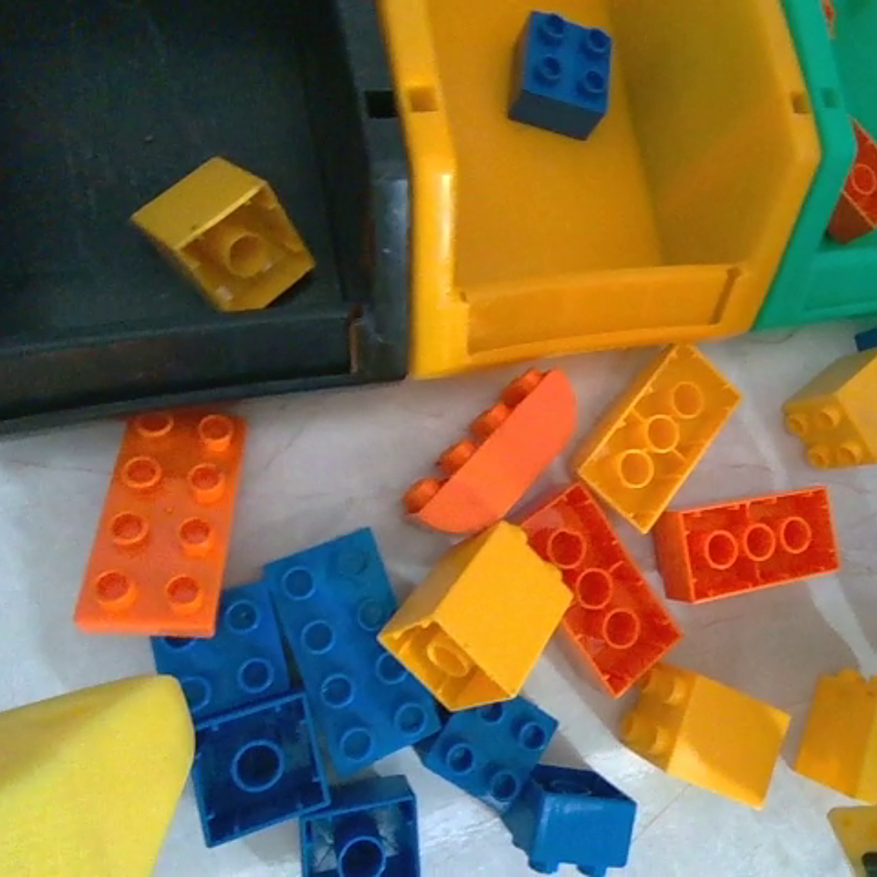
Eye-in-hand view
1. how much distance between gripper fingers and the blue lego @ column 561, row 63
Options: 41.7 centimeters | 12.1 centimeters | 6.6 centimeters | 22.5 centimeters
22.5 centimeters
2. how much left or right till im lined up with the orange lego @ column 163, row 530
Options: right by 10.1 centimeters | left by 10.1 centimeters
left by 10.1 centimeters
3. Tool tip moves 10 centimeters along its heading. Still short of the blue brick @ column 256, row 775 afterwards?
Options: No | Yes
No
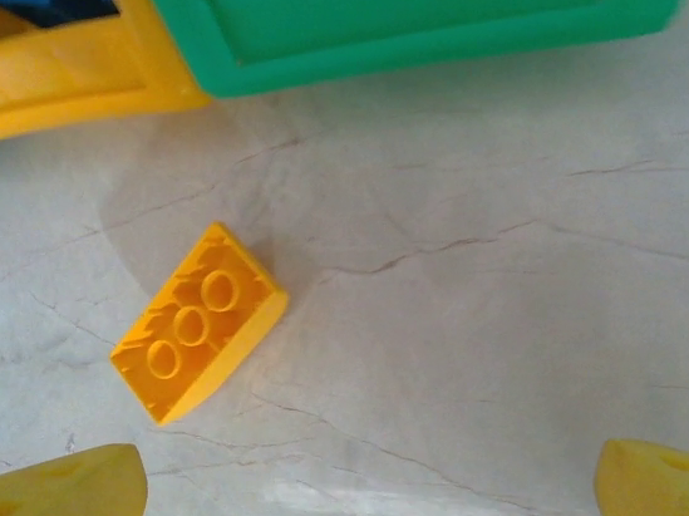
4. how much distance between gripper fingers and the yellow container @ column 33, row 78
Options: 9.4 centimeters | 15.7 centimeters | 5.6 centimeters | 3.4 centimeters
15.7 centimeters
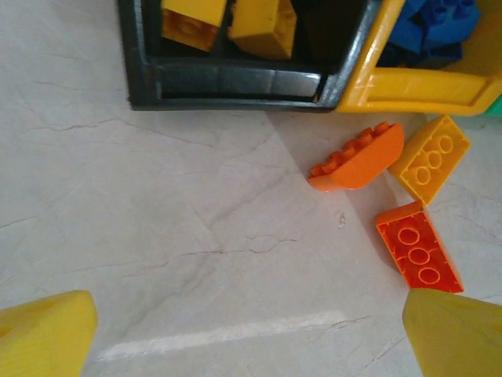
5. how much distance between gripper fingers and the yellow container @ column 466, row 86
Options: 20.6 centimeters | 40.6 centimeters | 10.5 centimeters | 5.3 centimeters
20.6 centimeters
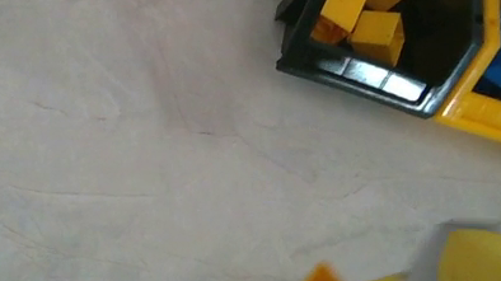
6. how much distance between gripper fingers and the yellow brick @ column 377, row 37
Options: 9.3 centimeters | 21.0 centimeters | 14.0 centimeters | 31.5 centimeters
31.5 centimeters
